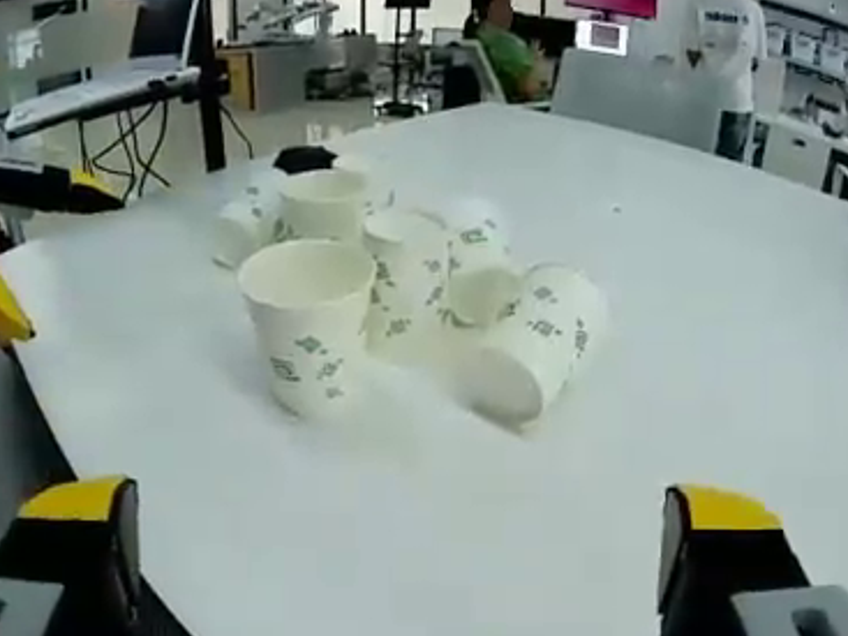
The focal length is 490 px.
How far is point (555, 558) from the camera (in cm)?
18.8
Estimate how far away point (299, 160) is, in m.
0.656
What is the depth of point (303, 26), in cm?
493.8
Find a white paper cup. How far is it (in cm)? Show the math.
Pixel: (326, 274)
Opposite edges: (306, 241), (306, 415)
Span in the image = 415 − 241 = 174 px
True span ≈ 10.2 cm
Distance from the camera = focal length × true span / span in the image = 490 × 10.2 / 174 = 28.7 cm
